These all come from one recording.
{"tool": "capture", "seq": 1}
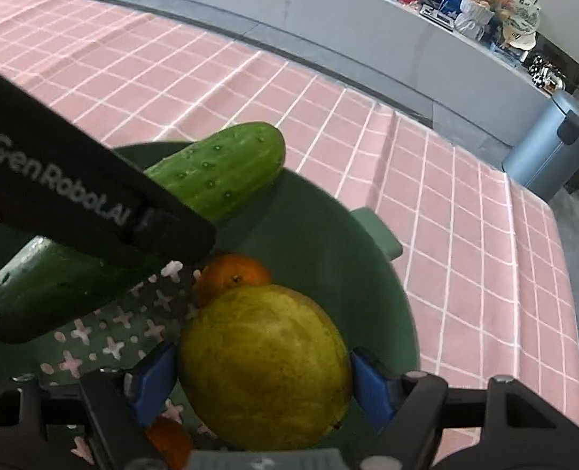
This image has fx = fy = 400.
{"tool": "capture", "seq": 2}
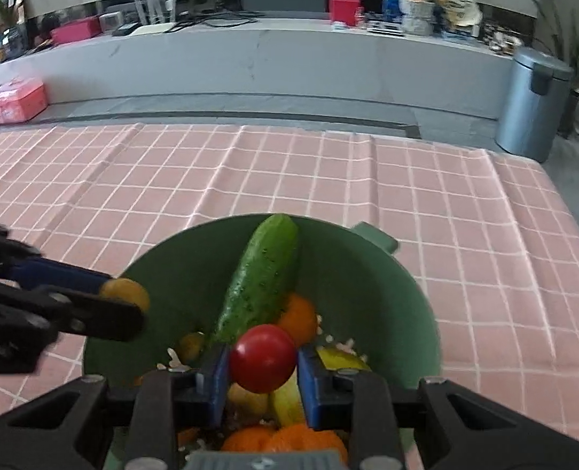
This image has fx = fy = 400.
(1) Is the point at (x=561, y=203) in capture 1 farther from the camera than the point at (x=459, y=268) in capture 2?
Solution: Yes.
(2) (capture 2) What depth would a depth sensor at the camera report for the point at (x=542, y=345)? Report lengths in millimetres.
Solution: About 280 millimetres.
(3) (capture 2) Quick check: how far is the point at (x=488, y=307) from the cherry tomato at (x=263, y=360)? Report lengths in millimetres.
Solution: About 258 millimetres.
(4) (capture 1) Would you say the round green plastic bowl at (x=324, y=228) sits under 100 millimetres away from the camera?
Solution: No.
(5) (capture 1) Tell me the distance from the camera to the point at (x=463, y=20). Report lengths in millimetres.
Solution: About 1379 millimetres.
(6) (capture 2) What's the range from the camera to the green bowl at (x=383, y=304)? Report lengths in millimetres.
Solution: About 252 millimetres.
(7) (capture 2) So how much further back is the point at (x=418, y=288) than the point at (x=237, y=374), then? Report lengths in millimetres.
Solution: About 89 millimetres.
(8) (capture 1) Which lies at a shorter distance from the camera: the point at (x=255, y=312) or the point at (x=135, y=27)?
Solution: The point at (x=255, y=312).
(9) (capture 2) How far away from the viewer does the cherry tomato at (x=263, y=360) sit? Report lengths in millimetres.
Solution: About 134 millimetres.
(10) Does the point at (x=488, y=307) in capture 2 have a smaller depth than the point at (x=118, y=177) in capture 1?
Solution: No.
